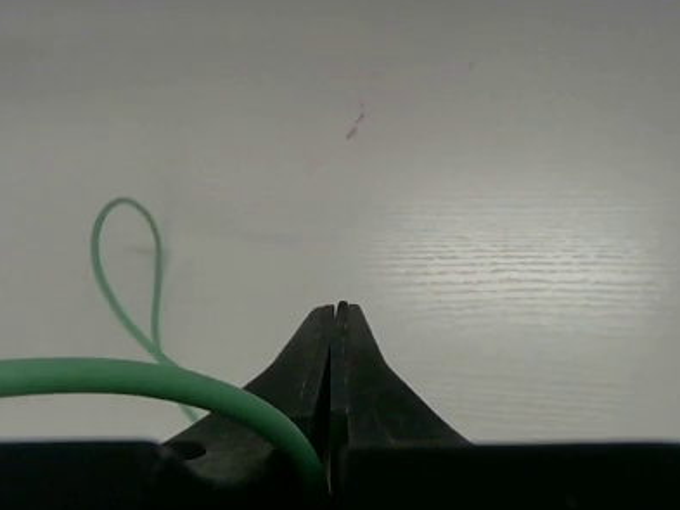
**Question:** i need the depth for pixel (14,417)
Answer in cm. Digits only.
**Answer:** 38.9

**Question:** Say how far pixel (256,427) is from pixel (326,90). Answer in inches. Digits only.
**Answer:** 13.8

